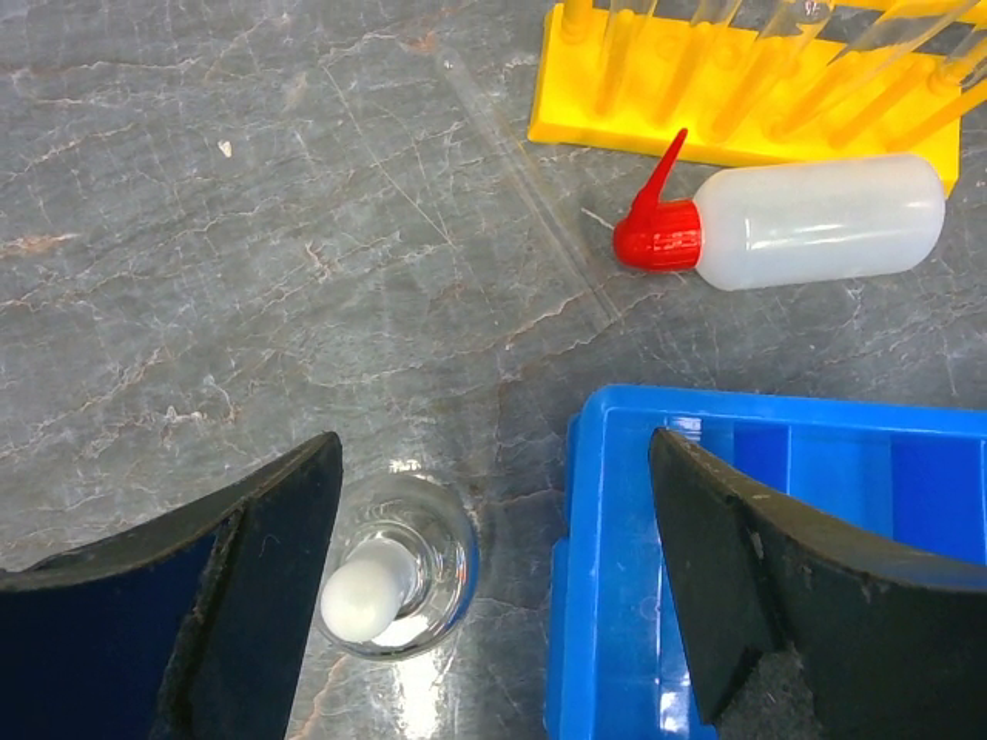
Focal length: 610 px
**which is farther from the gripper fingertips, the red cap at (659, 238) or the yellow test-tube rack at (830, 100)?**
yellow test-tube rack

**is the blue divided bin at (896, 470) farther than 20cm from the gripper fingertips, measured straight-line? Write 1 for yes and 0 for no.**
1

